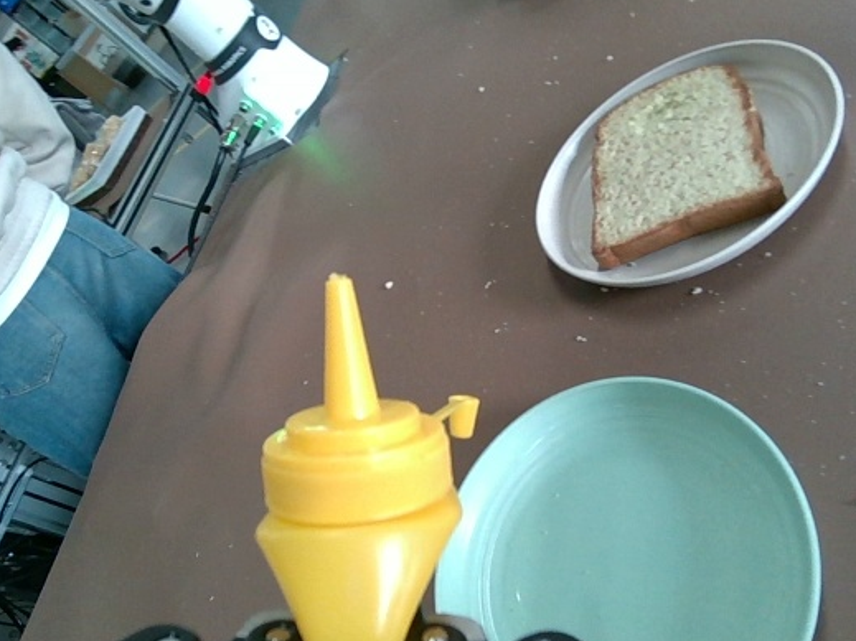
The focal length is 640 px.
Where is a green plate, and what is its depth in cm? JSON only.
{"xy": [637, 521], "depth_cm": 33.3}
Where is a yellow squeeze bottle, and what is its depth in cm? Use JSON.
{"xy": [362, 503], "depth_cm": 11.2}
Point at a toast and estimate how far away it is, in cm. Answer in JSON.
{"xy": [681, 165], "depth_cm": 41.0}
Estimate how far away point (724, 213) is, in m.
0.378
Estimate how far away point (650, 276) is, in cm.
40.2
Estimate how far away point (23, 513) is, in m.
1.355
